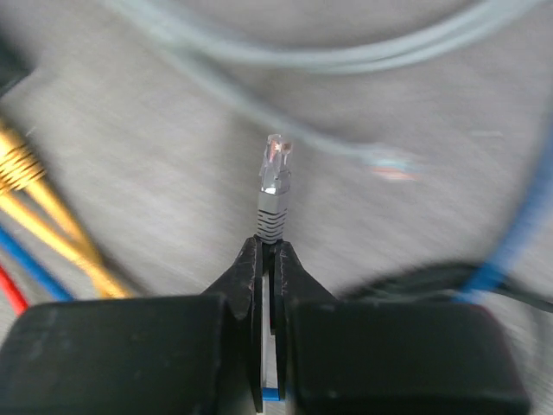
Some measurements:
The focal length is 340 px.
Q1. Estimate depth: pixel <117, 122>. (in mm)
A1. 149 mm.

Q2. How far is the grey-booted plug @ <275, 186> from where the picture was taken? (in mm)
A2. 140 mm.

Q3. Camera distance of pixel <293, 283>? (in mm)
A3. 93 mm.

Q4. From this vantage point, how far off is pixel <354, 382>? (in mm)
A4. 29 mm.

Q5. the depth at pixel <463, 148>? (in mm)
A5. 164 mm.

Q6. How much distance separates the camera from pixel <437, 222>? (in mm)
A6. 174 mm.

